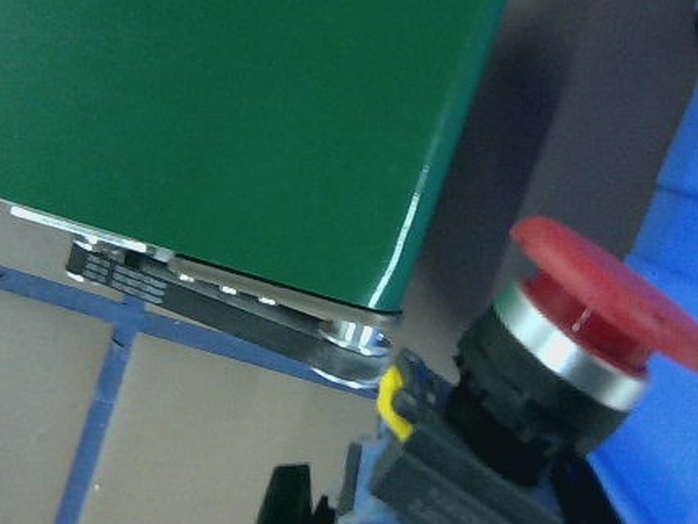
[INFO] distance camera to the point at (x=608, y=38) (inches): 12.3
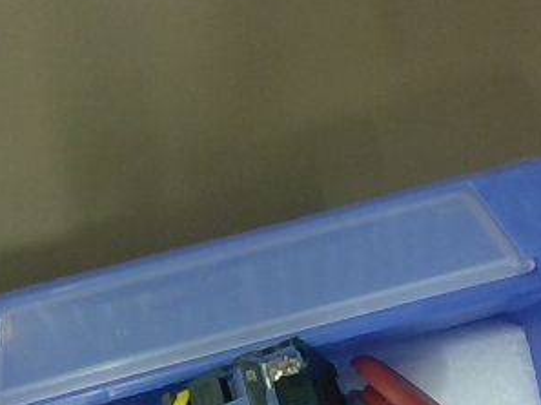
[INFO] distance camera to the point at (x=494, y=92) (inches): 12.1
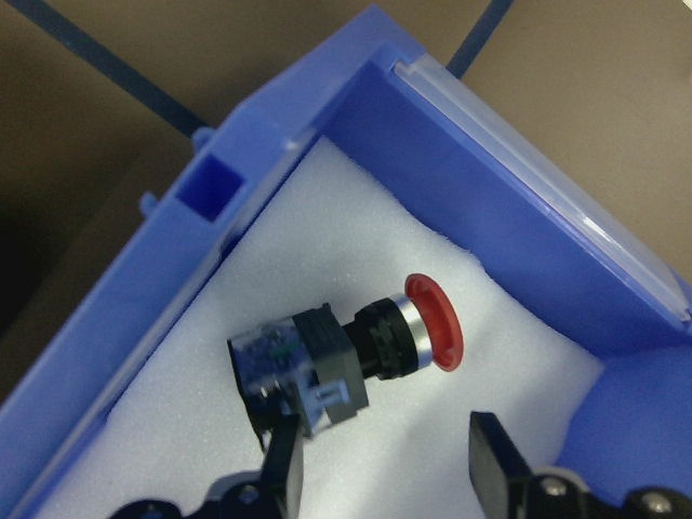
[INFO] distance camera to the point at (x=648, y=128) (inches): 11.2
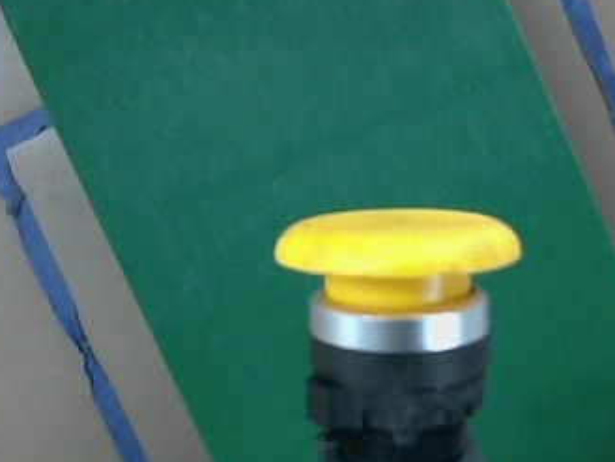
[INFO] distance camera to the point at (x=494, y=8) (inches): 10.9
